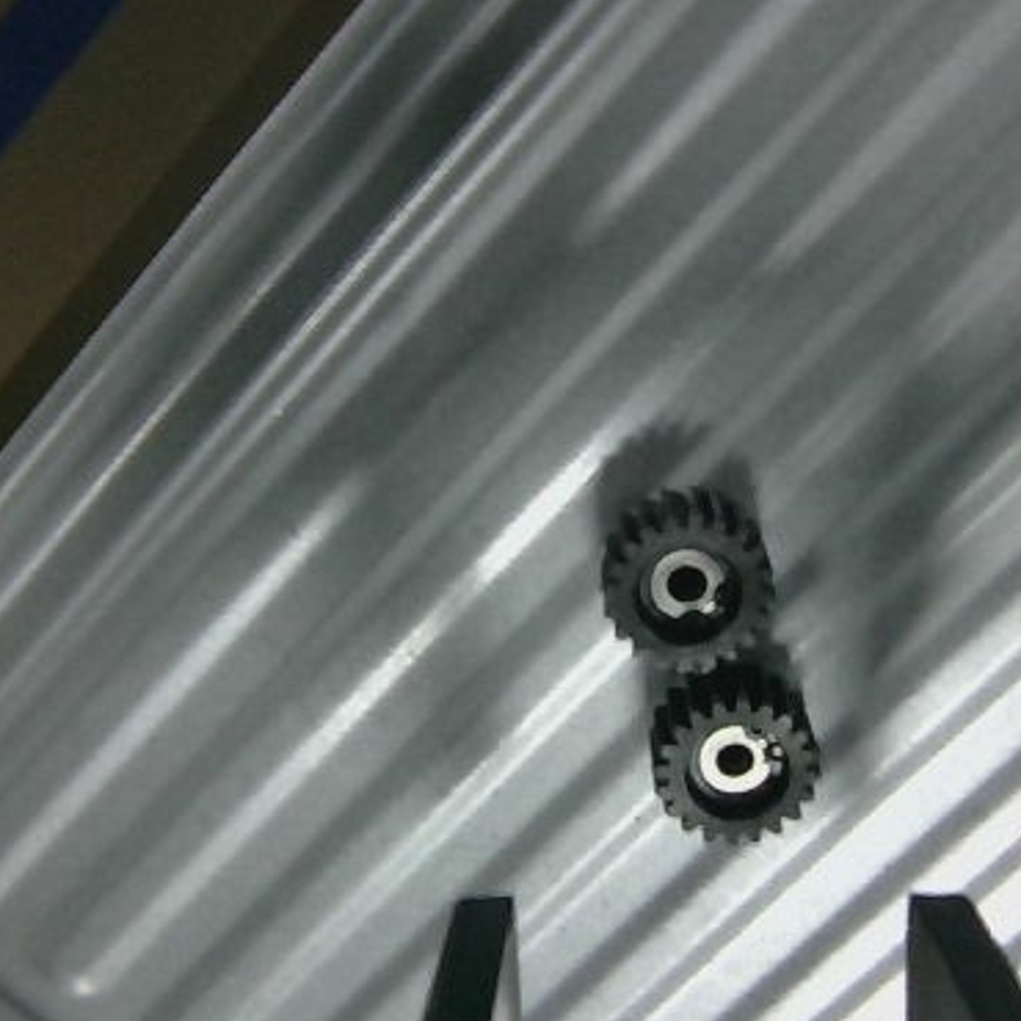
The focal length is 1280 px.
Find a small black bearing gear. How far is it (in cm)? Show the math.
Location: (735, 749)
Endpoints: (706, 673), (761, 838)
Size in pixels = sqrt((761 - 706)**2 + (838 - 673)**2) = 174 px
Real size ~ 2.2 cm
Depth = focal length * real size / size in pixels = 1280 * 2.2 / 174 = 16.2 cm
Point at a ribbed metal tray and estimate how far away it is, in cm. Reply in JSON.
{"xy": [986, 205], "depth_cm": 15.4}
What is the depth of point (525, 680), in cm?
17.2
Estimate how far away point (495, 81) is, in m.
0.153
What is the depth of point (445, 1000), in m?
0.131
